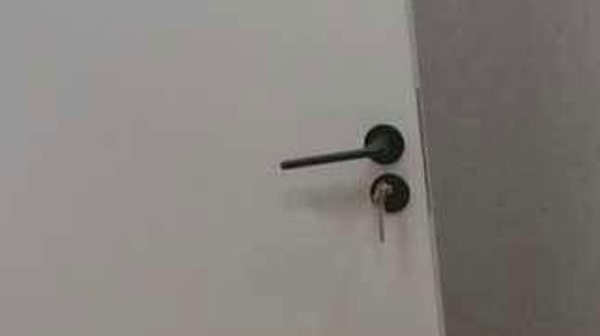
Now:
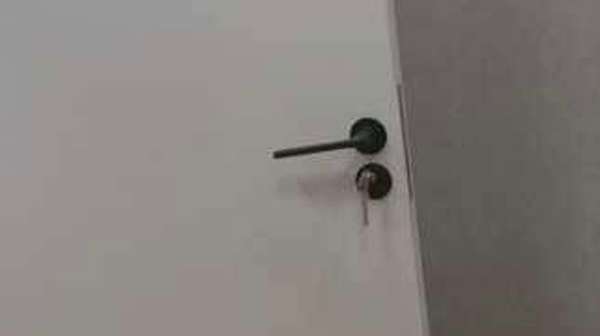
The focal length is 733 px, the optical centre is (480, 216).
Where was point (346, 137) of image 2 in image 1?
[361, 146]
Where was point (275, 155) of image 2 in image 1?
[283, 166]
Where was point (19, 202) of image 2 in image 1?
[4, 215]
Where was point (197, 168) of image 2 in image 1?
[197, 179]
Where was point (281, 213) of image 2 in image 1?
[288, 227]
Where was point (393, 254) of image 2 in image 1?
[410, 272]
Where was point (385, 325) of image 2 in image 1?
out of view
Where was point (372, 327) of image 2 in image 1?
out of view
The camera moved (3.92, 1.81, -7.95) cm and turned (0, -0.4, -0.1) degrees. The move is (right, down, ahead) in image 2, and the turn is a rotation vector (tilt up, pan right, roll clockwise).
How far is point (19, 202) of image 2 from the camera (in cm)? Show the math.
In image 1: (4, 215)
Lens distortion: too large to triangulate
Depth ≈ 109.1 cm
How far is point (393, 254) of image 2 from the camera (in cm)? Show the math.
In image 1: (410, 272)
Lens distortion: small
Corrected for the turn = (410, 272) rotated by (0, 0.4, 0.1) degrees = (415, 272)
Shift in x = 415 - 393 = 22 px
Pixels from centre = 415 - 480 = -65 px
Depth = (focal length * move right - pixels from centre * move ahead) / shift = (733 * 3.92 - (-65) * (-7.95)) / 22 = (2873.36 - 516.75) / 22 = 2356.61 / 22 = 107.1 cm
